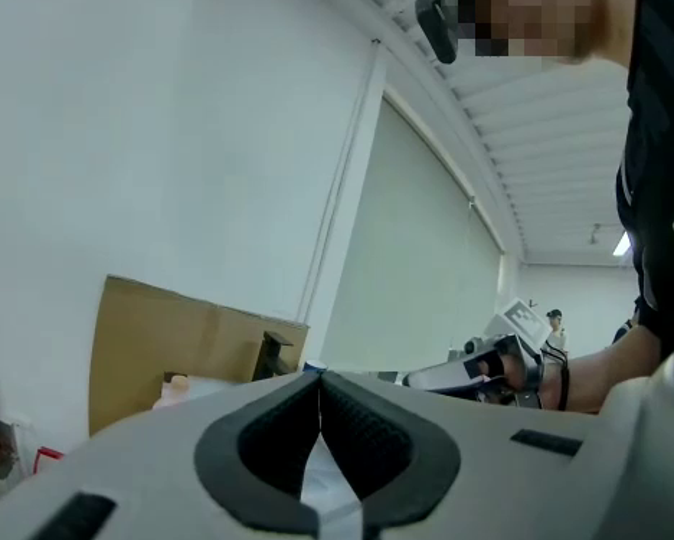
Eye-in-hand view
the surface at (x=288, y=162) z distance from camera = 0.71 m
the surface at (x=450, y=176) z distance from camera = 1.92 m
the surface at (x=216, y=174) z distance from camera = 0.56 m
